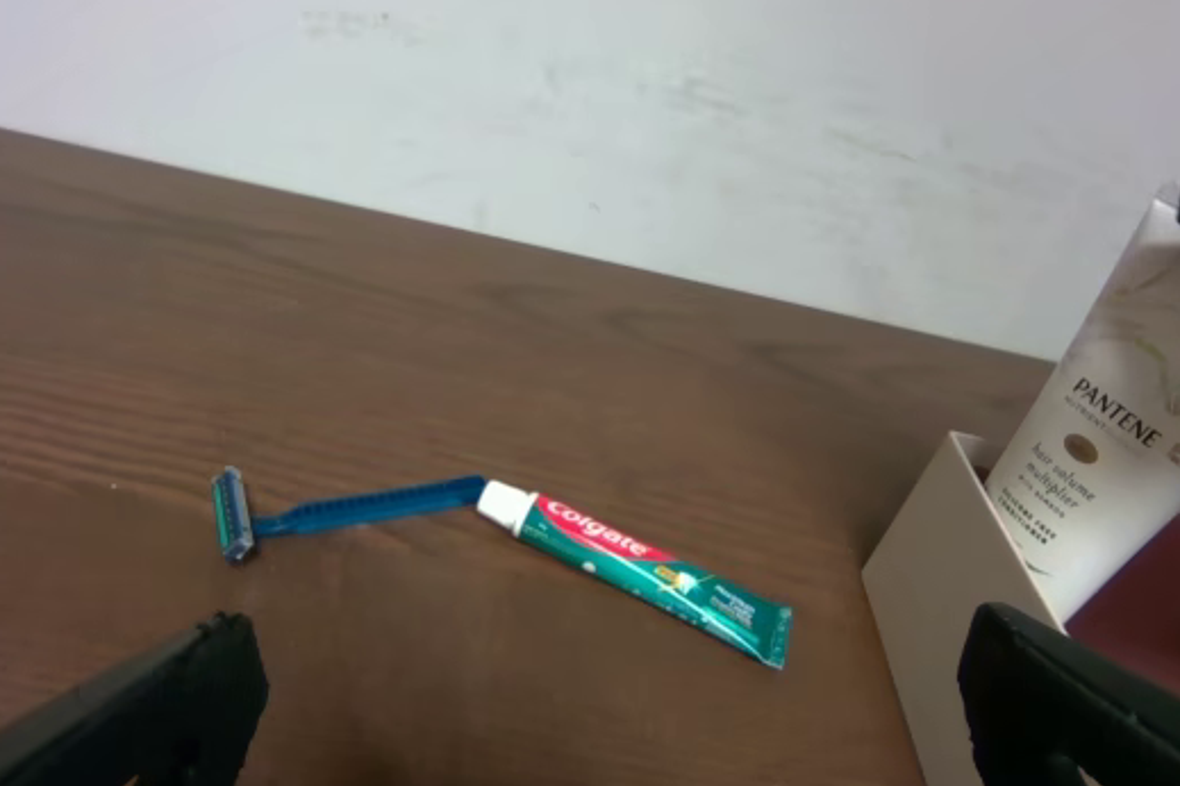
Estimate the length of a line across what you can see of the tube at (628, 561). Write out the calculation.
Real size ≈ 14.5 cm
Edge pixels: (485, 490), (786, 640)
Size in the image = √((786 - 485)² + (640 - 490)²) = 336 px
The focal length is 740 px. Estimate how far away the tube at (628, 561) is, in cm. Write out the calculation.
Depth = focal length · real size / size in the image = 740 · 14.5 / 336 = 31.9 cm
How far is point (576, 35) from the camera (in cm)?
52.7
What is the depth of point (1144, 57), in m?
0.529
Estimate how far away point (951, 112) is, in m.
0.552
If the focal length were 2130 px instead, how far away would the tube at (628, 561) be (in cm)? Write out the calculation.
Depth = focal length · real size / size in the image = 2130 · 14.5 / 336 = 91.9 cm
